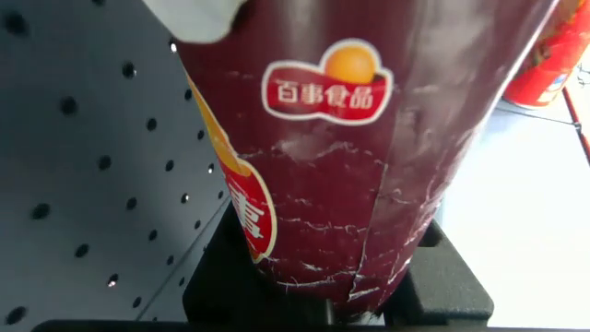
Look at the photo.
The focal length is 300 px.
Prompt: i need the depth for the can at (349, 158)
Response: 46 mm

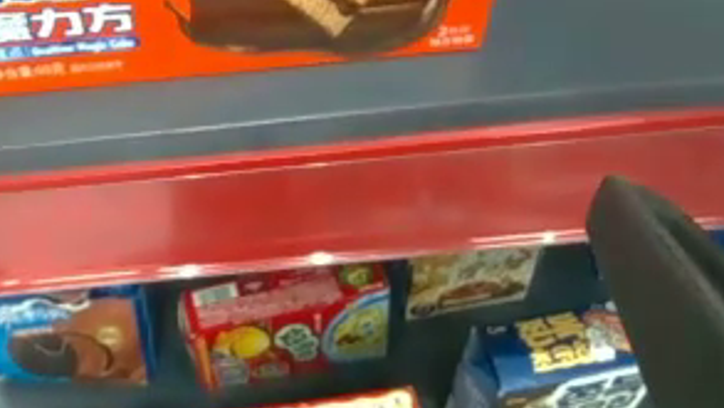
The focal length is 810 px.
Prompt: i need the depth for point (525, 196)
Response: 278 mm

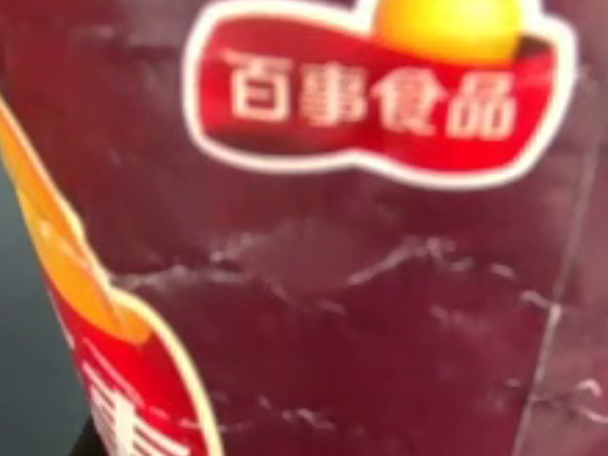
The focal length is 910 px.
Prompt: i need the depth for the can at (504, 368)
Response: 50 mm

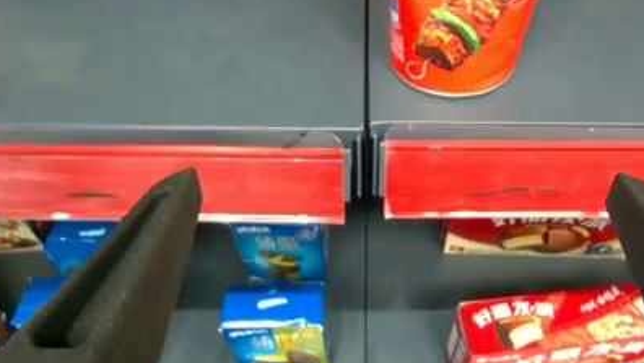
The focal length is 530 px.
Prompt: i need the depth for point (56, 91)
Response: 291 mm

